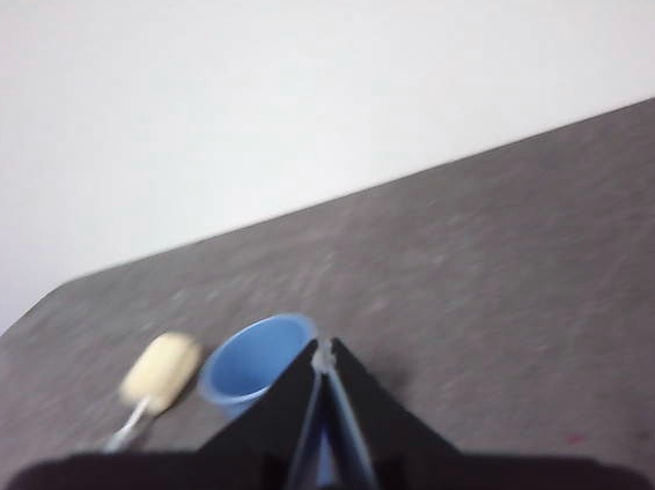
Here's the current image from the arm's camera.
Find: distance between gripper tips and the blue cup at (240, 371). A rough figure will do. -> 26 cm from the fingertips.
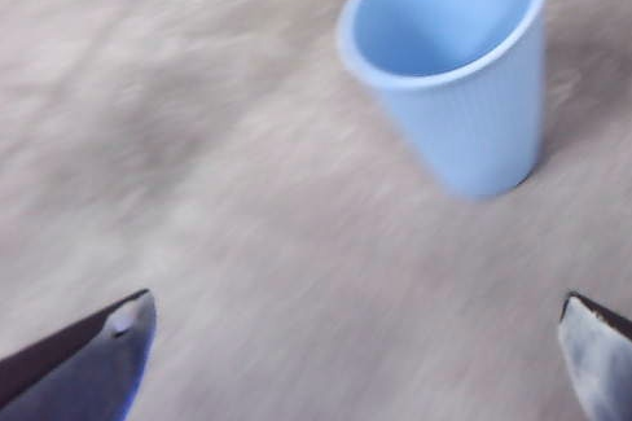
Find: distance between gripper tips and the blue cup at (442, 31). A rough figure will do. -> 19 cm from the fingertips.
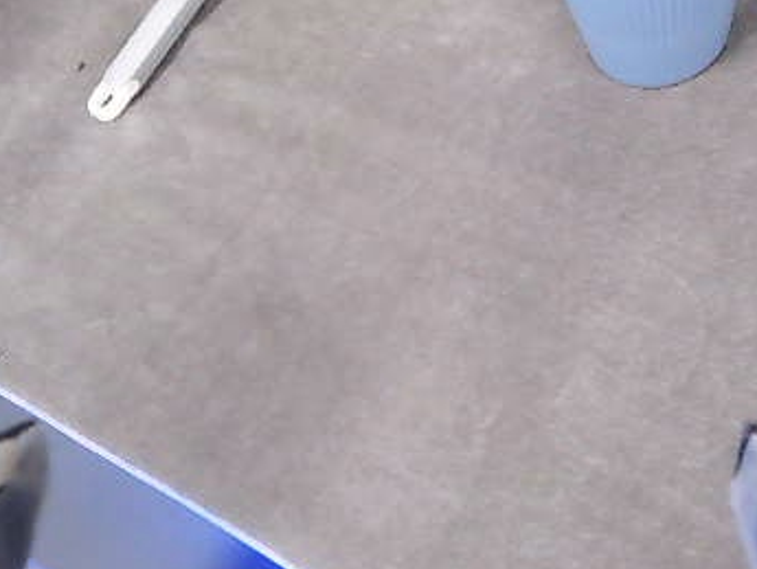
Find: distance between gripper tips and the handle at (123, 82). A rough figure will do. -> 39 cm from the fingertips.
